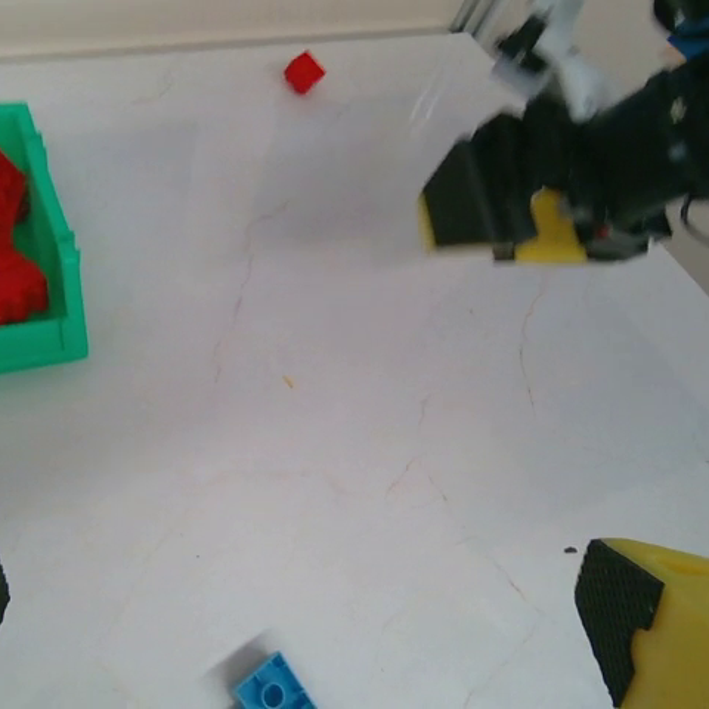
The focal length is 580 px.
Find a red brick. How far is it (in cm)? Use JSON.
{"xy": [303, 71], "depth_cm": 61.1}
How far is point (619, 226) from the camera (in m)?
0.285
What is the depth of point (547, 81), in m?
0.302
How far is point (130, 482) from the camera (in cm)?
36.8
